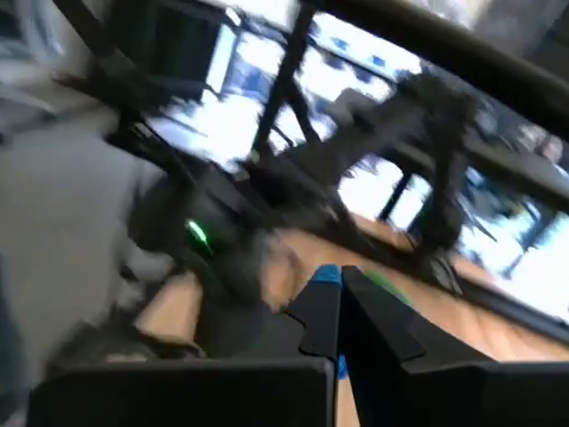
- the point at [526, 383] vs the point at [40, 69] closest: The point at [526, 383].
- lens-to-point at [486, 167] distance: 90.8 cm.
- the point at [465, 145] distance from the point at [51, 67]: 308.1 cm.
